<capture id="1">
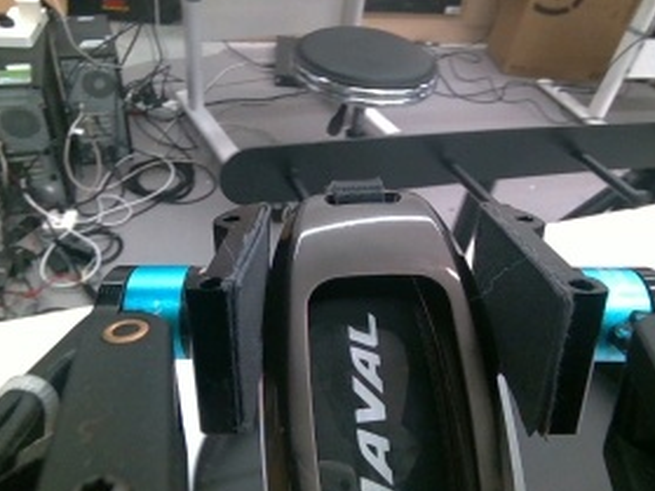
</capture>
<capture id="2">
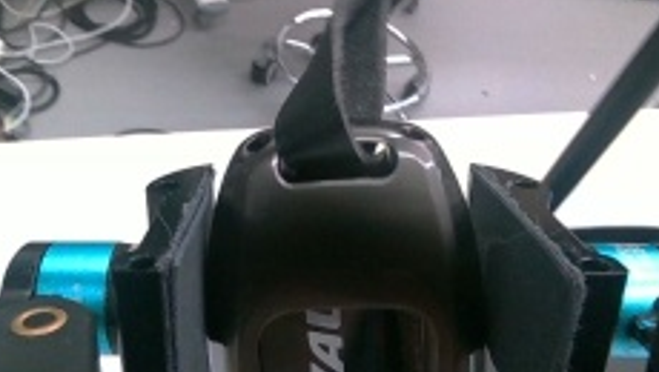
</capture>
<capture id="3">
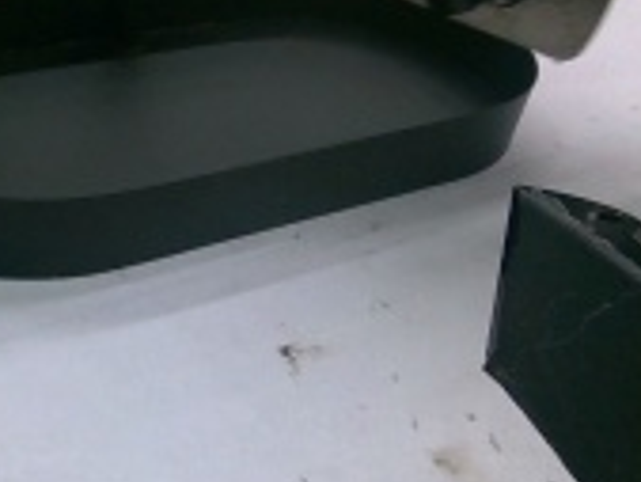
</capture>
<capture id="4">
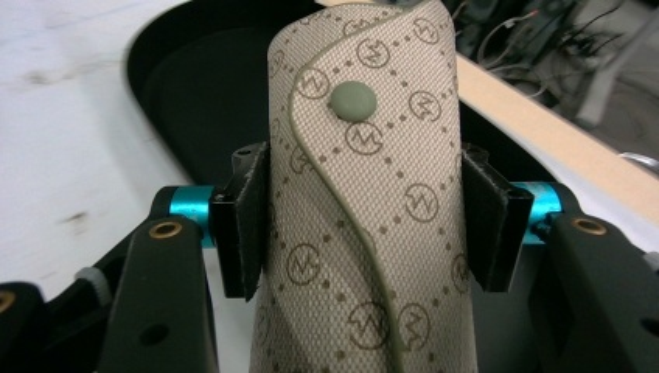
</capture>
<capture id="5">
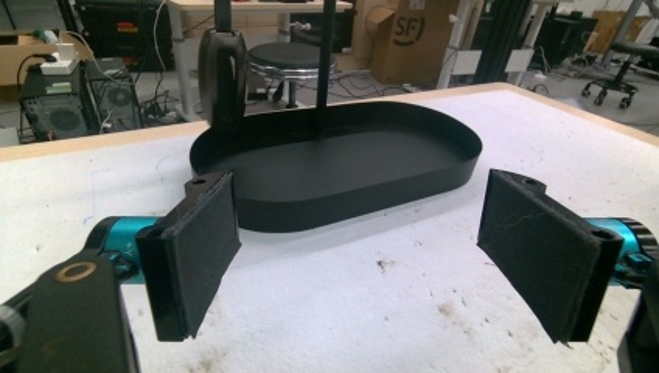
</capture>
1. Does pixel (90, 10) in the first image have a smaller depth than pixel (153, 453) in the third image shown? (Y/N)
N
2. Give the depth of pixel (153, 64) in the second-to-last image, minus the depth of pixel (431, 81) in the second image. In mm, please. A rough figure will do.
-1316
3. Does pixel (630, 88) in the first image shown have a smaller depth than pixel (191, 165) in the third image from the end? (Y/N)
N
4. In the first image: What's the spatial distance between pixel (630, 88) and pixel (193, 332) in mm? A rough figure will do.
2965
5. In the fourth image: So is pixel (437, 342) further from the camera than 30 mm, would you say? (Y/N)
Y
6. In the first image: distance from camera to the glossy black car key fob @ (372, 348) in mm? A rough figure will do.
92
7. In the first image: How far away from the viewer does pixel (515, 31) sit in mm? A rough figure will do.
2542
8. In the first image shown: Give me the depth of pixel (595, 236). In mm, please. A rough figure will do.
500
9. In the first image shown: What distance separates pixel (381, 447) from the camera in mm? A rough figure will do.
87
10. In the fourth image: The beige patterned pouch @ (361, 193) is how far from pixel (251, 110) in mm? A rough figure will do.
163
